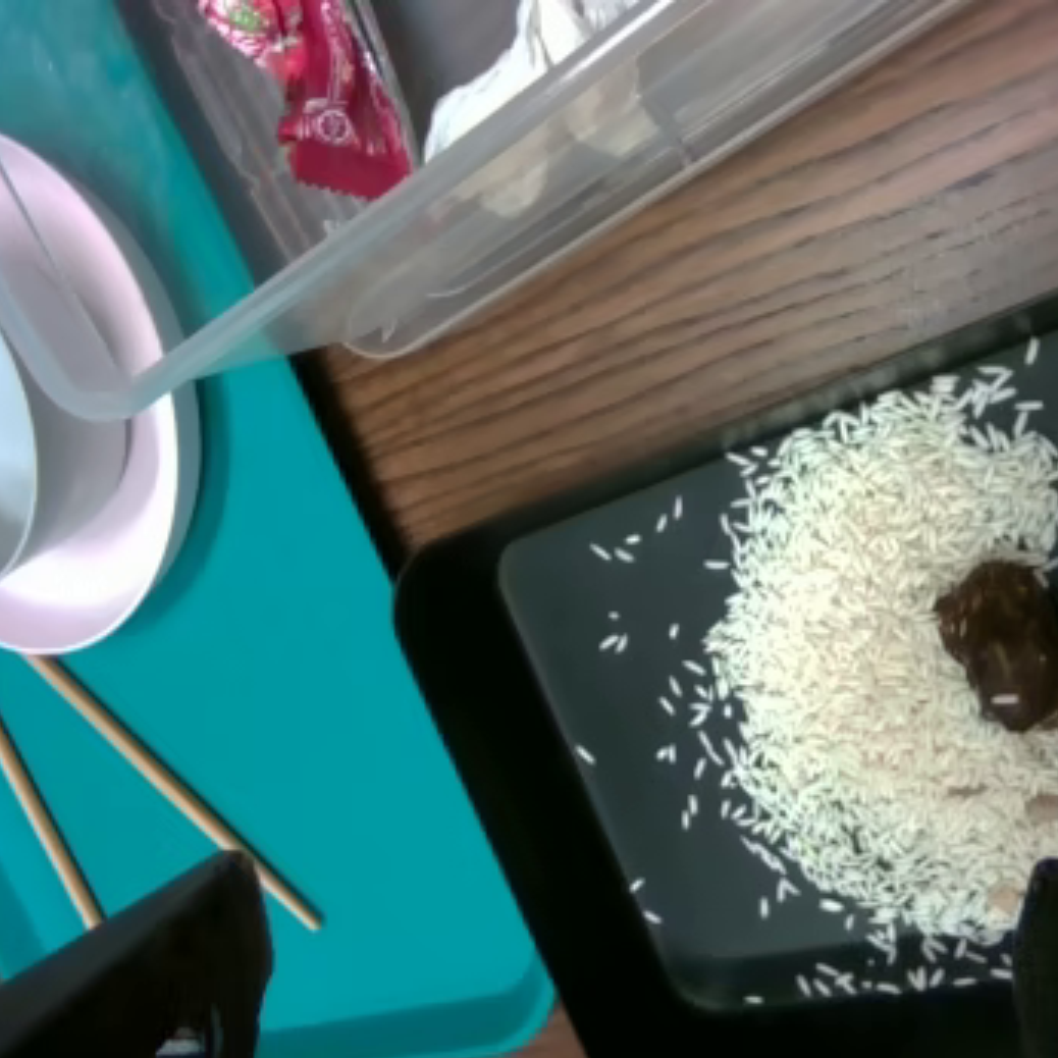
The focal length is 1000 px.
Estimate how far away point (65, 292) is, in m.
0.22
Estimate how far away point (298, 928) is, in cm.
38.1
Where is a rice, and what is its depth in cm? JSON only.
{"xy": [885, 778], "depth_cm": 27.1}
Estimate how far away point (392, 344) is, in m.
0.29
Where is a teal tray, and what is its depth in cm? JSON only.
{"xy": [255, 677], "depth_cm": 35.6}
